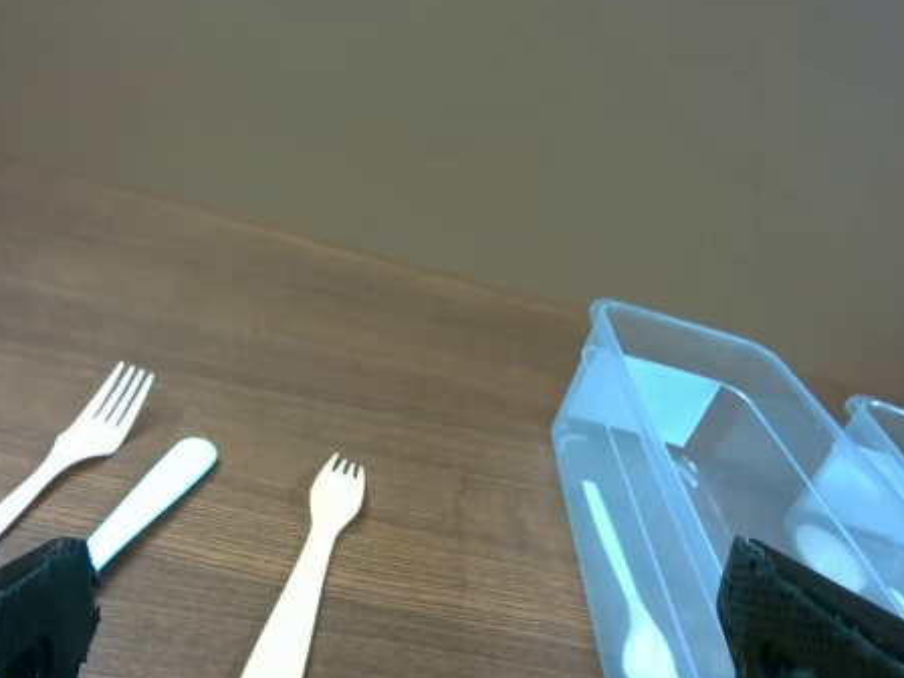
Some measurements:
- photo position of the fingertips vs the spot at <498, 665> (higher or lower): higher
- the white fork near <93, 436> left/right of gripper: left
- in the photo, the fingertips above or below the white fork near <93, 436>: below
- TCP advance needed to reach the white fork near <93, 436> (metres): 0.203
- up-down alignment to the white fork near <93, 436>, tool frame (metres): down by 0.117
